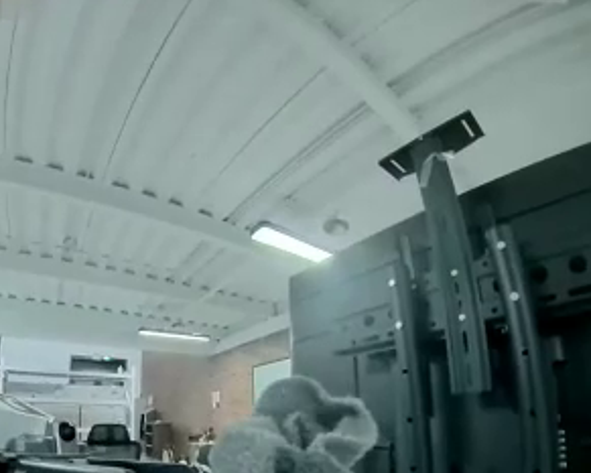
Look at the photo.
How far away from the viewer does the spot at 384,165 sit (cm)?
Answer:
85.4 cm
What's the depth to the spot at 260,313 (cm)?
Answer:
455.4 cm
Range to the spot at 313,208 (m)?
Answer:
2.824 m
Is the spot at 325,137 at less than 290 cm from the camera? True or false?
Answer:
true
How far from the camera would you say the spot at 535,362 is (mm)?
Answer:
365 mm
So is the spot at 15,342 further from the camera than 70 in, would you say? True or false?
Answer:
true
